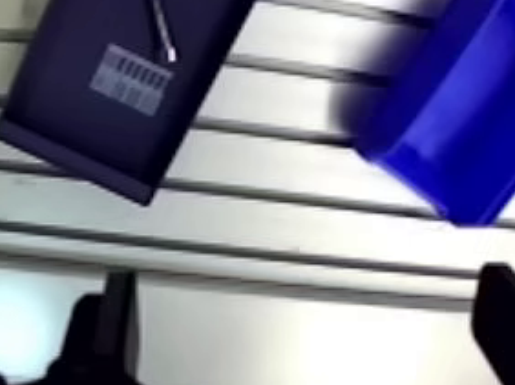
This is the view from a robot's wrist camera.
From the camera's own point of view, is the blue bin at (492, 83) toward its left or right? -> Right.
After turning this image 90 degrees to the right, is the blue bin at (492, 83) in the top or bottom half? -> Bottom.
